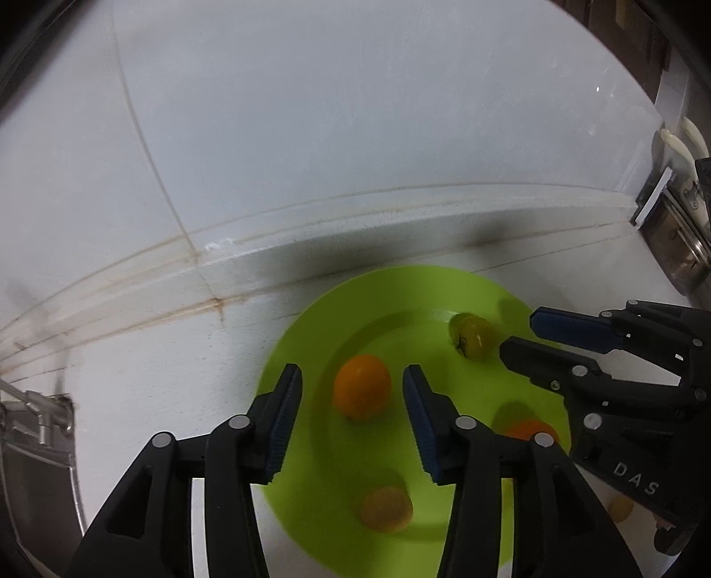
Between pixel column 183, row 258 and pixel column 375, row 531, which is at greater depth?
pixel column 183, row 258
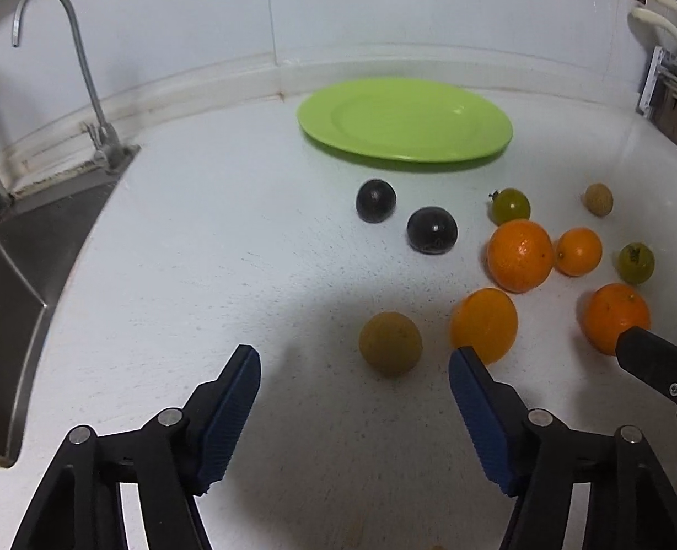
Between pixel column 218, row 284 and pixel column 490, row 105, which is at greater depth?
pixel column 490, row 105
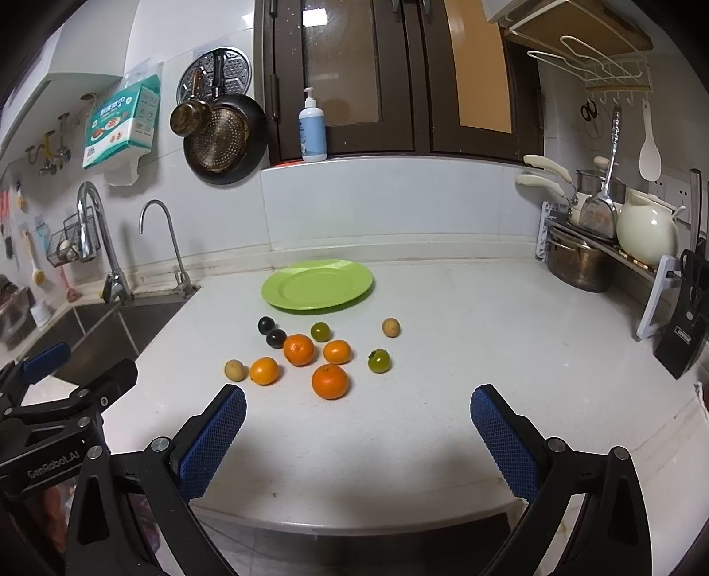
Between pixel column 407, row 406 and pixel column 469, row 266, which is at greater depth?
pixel column 469, row 266
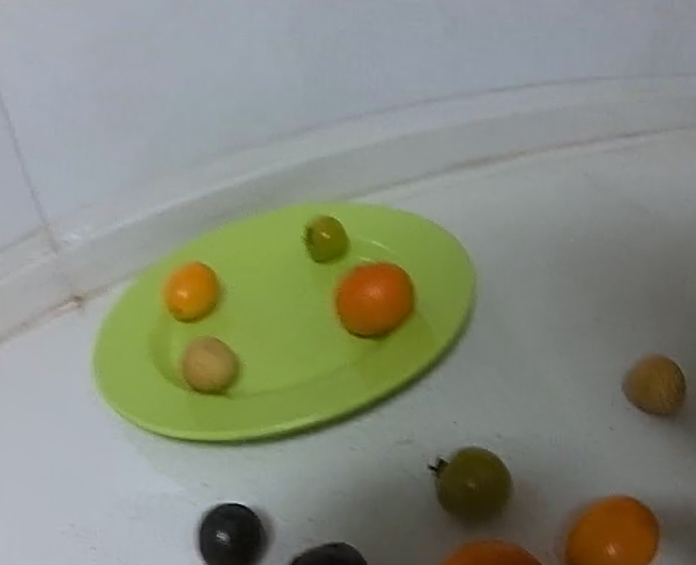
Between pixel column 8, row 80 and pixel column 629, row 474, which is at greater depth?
pixel column 8, row 80
